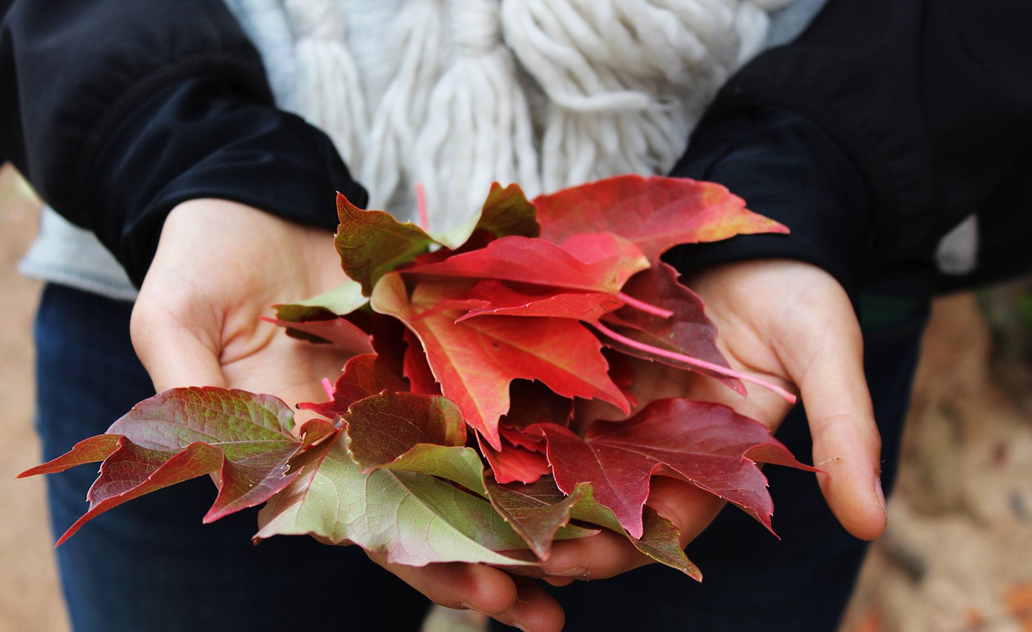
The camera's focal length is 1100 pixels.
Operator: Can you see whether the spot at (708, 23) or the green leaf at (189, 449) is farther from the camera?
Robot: the spot at (708, 23)
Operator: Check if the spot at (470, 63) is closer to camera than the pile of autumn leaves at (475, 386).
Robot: no
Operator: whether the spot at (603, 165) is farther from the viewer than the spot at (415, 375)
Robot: yes
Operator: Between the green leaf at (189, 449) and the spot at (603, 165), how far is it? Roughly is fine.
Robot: 21 centimeters
